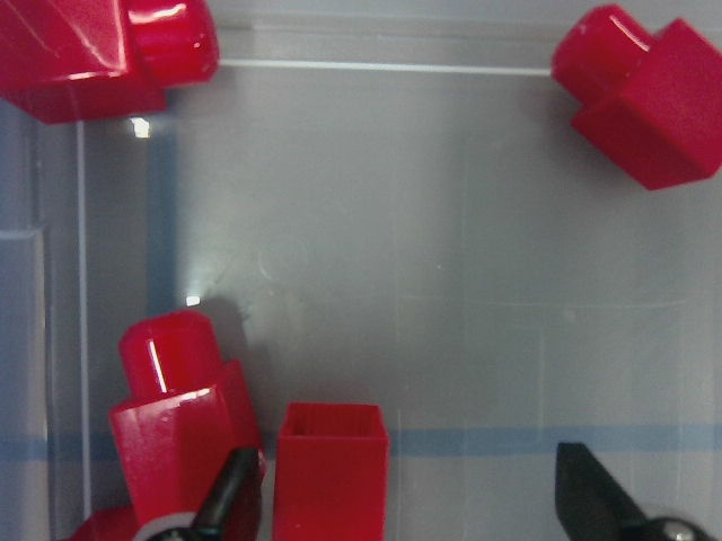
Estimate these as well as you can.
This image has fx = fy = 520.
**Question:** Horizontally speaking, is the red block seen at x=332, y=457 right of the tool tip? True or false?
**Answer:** false

